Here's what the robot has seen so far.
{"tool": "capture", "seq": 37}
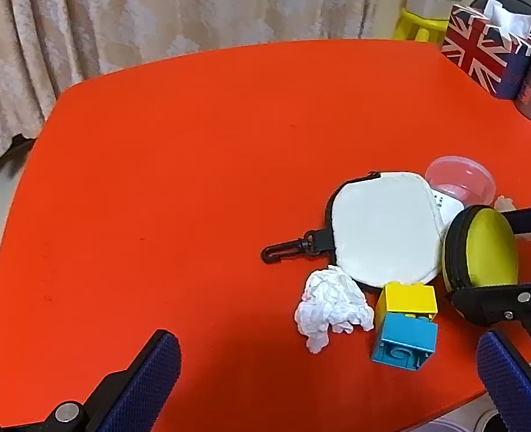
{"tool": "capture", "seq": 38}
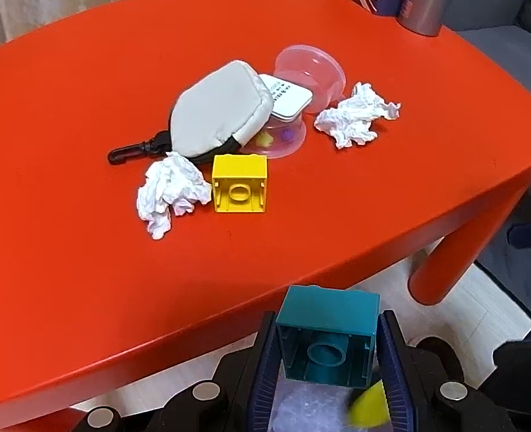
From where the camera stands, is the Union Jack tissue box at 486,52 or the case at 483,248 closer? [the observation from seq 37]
The case, it seems.
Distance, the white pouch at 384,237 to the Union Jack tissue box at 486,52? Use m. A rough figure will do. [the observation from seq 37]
About 0.41m apart.
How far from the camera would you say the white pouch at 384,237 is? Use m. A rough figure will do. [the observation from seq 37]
Around 0.22m.
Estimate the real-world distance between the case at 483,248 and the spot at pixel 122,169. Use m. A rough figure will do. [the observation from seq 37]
I get 0.31m.
